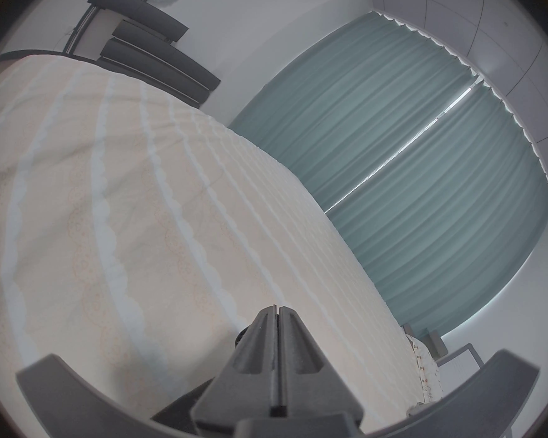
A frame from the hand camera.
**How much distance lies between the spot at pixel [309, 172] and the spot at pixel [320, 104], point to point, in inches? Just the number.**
28.9

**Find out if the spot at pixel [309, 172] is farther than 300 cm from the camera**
No.

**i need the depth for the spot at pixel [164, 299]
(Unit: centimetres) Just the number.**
9.8

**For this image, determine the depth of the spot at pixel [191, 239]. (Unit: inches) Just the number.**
6.1

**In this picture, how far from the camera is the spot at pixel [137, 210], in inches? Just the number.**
4.8

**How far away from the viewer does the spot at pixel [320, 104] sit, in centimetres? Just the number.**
141.7

